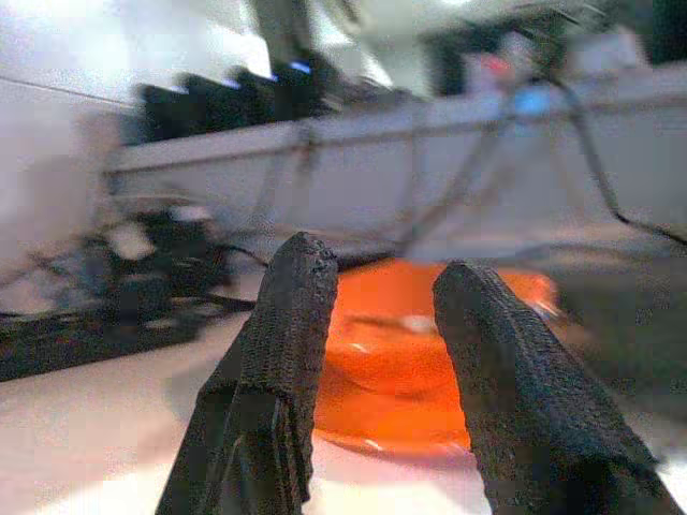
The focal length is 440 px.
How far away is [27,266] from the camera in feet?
2.08

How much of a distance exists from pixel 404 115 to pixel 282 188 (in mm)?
218

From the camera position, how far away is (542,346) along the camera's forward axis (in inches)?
2.66

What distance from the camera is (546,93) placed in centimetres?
55.7

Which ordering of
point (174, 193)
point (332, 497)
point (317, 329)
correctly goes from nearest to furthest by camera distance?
point (317, 329) < point (332, 497) < point (174, 193)

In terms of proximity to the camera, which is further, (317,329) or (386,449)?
(386,449)

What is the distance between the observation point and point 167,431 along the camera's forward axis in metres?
0.30

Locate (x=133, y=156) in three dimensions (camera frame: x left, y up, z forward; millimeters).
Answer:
(372, 181, 757)

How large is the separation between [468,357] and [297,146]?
0.61 m

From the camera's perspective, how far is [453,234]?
64.4cm

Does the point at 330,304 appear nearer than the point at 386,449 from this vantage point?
Yes

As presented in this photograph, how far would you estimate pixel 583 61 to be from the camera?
53.4cm

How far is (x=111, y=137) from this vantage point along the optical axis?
2.603 ft

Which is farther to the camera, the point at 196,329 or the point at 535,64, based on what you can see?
the point at 535,64

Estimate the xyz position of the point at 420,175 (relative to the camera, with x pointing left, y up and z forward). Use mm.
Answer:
(-106, 120, 621)

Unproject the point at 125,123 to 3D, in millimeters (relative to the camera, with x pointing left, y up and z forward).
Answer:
(422, 259, 825)

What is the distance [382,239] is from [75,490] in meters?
0.49

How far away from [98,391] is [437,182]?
47.6 cm

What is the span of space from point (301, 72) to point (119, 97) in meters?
0.38

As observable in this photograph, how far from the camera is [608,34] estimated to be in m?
0.52

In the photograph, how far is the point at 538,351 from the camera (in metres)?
0.07

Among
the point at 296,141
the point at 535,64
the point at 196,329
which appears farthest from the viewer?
the point at 296,141

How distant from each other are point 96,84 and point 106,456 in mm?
722
